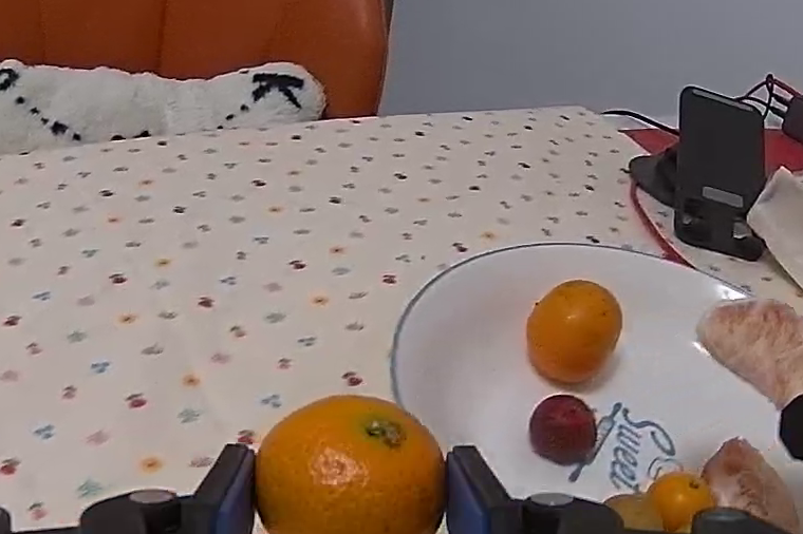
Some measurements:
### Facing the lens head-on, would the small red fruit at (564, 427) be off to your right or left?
left

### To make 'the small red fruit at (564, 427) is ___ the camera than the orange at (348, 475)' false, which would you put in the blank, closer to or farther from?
closer to

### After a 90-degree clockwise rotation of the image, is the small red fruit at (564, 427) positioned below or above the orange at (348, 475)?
below

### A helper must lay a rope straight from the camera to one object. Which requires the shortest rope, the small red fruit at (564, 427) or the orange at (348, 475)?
the orange

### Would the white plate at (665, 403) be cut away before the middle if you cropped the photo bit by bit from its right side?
yes

